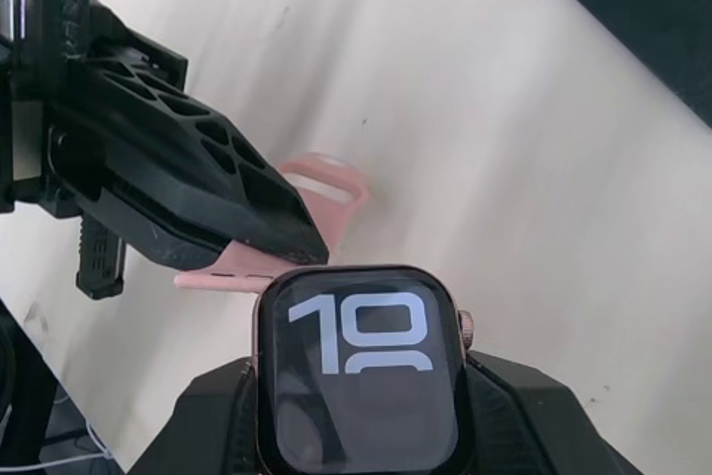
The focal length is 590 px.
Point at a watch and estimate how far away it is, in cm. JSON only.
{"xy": [365, 417], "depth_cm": 9.1}
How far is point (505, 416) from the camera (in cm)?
7.7
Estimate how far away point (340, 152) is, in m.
0.23
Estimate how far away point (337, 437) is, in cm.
9.1
